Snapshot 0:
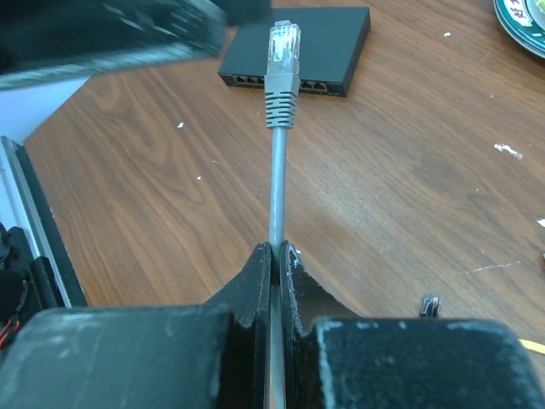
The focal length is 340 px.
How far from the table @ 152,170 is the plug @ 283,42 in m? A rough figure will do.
About 0.33 m.
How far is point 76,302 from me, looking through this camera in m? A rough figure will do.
About 0.40 m.
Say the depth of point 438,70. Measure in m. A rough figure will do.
About 0.33 m.
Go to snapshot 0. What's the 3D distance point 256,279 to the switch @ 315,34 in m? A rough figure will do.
About 0.35 m.
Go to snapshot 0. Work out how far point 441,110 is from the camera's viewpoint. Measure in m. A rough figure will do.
About 0.32 m.
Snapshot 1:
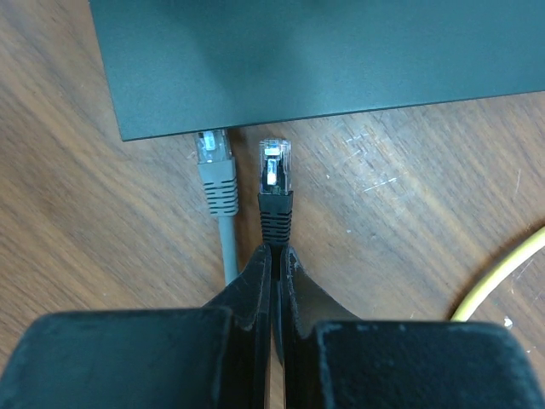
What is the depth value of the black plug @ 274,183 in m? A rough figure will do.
About 0.13 m.
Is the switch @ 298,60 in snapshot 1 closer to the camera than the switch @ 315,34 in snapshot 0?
Yes.
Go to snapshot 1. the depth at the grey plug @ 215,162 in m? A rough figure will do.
About 0.12 m.
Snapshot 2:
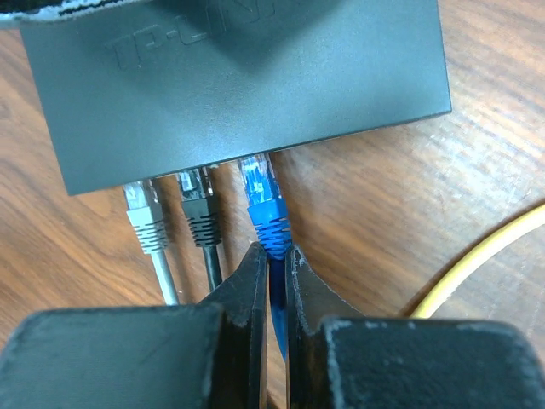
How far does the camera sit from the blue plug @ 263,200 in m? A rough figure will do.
About 0.12 m.
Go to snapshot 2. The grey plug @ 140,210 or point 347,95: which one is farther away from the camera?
The grey plug @ 140,210.
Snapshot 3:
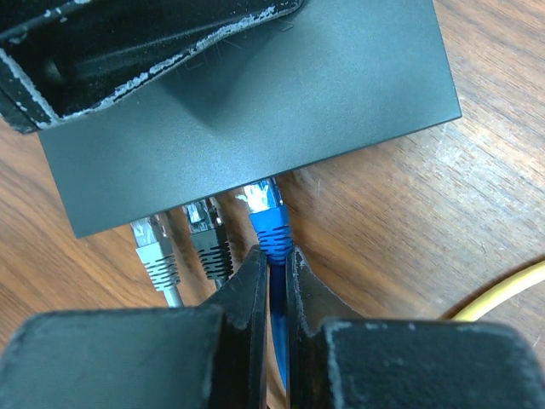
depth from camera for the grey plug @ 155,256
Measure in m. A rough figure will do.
About 0.15 m.
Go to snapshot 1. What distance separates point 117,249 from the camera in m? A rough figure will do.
About 0.15 m.
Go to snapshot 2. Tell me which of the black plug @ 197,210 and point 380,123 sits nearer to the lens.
Point 380,123.
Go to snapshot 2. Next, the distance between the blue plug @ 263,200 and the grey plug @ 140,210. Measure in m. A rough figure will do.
About 0.06 m.
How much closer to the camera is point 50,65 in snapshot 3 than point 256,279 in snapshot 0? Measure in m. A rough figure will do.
0.03 m.
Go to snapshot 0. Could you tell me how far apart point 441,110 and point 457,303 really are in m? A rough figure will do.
About 0.18 m.
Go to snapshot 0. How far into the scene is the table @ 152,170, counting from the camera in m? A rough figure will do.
About 0.42 m.
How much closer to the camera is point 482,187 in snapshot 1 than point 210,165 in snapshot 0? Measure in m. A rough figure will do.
0.25 m.
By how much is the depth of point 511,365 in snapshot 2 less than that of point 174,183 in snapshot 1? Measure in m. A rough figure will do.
0.11 m.
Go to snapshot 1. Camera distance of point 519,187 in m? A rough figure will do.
About 0.15 m.
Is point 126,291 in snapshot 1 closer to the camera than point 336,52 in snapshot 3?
No.
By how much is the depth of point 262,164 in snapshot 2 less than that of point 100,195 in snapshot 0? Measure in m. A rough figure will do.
0.31 m.
